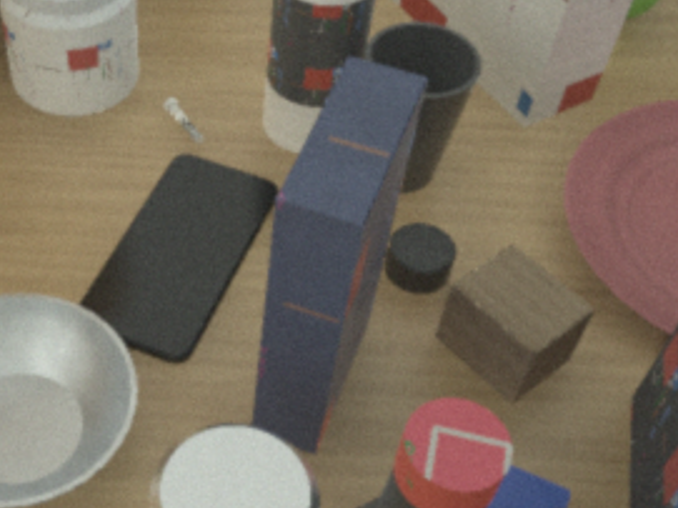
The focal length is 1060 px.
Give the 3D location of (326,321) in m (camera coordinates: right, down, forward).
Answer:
(-0.006, 0.030, 0.468)

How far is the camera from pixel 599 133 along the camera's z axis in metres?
0.716

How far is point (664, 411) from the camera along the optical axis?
0.538m

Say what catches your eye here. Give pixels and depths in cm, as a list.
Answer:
- box [331,246]: 43.2 cm

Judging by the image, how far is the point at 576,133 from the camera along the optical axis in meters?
0.738

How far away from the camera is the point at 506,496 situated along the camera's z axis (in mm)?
551

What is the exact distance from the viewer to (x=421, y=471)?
29.1 cm

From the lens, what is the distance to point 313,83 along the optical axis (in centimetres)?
65.4

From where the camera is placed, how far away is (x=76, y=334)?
0.555m

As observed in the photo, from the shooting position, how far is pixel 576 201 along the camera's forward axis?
675mm
